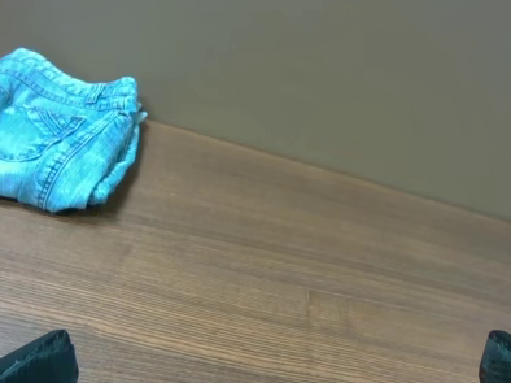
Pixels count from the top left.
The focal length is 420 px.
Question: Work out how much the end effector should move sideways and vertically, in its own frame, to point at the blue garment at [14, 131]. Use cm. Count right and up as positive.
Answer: [-27.0, -4.8]

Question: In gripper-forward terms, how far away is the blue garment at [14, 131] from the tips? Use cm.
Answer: 33.9

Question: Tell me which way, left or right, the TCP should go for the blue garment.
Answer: left

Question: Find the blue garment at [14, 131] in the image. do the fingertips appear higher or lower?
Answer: lower

